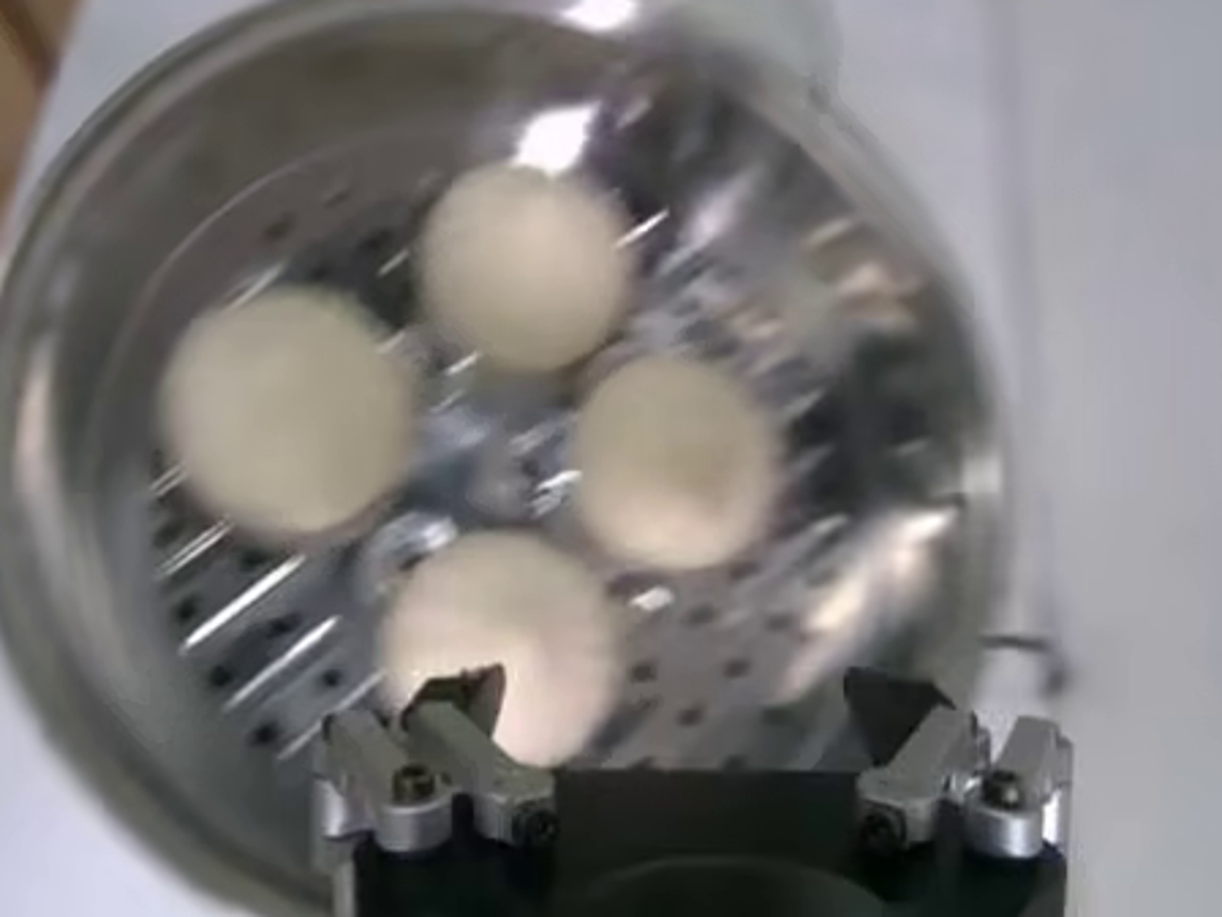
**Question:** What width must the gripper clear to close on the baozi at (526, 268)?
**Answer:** Best guess: 3.0 inches.

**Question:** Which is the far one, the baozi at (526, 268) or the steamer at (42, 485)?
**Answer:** The baozi is the more distant one.

